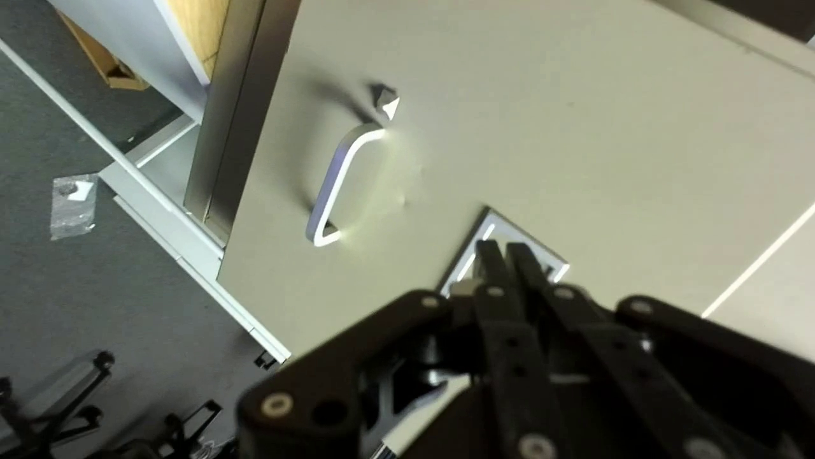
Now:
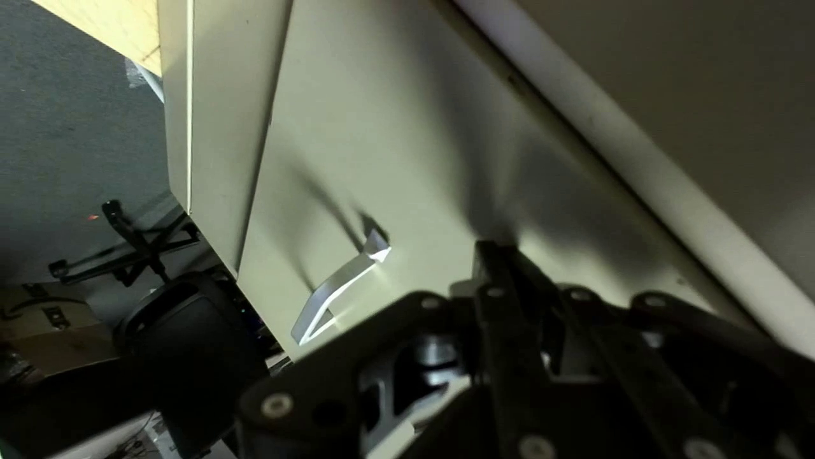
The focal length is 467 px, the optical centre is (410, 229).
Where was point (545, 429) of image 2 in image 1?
on the gripper
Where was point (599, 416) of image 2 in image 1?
on the gripper
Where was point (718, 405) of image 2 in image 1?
on the gripper
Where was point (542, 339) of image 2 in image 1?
on the gripper
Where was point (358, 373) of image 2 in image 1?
on the gripper
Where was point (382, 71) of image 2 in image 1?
out of view
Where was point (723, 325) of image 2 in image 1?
on the gripper
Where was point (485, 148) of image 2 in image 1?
out of view
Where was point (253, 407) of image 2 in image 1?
on the gripper
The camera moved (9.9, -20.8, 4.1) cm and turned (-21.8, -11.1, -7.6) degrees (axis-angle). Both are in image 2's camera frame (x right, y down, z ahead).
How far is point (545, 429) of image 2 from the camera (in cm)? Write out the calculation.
Same point in image 1: it moves with the camera, so can't triangulate
Estimated depth ≈ 7.2 cm
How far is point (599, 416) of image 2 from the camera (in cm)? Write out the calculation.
Same point in image 1: it moves with the camera, so can't triangulate
Estimated depth ≈ 8.6 cm
